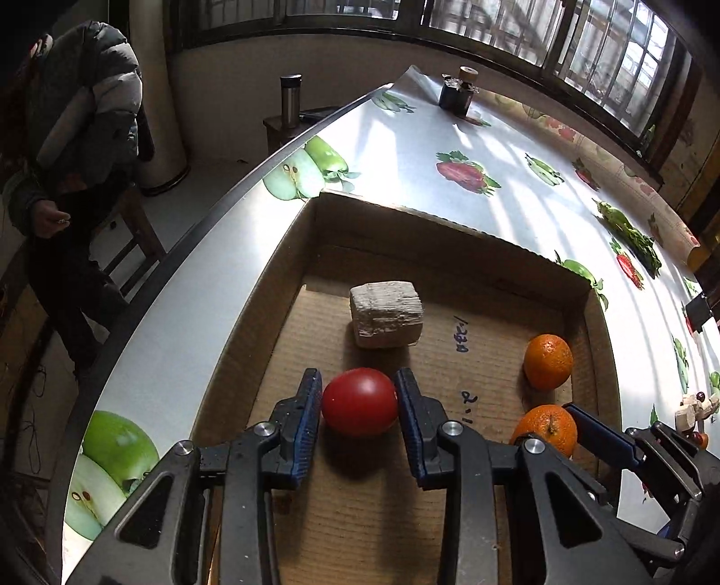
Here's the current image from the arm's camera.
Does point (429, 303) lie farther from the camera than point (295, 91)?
no
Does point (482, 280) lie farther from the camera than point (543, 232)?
no
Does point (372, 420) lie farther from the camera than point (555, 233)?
no
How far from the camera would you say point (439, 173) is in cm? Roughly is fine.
25 cm
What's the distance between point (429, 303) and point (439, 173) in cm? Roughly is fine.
17 cm
